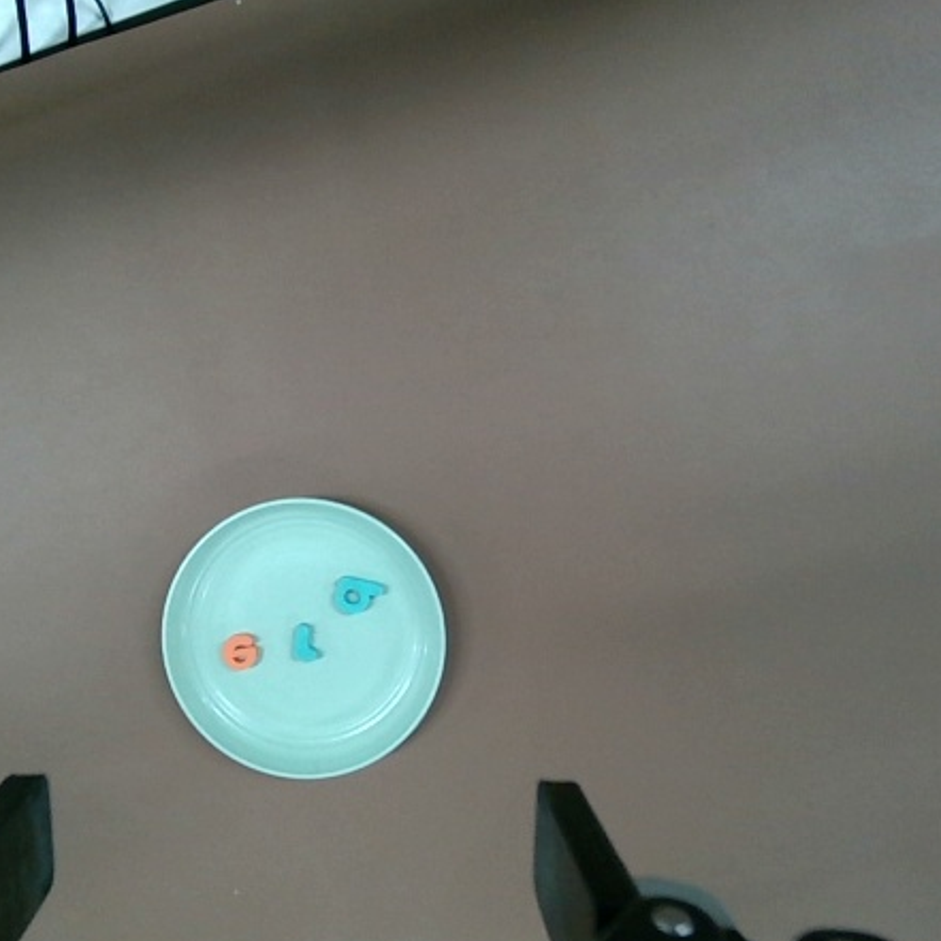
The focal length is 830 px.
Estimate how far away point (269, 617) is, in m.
0.596
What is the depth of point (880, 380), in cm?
55.7
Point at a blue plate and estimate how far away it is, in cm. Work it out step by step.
Pixel: (342, 686)
Edge pixels: (163, 639), (444, 639)
Span in pixels = 444 - 163 = 281 px
Physical span ≈ 19.9 cm
Depth = focal length × physical span / span in pixels = 830 × 19.9 / 281 = 58.8 cm
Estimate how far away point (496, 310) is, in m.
0.572
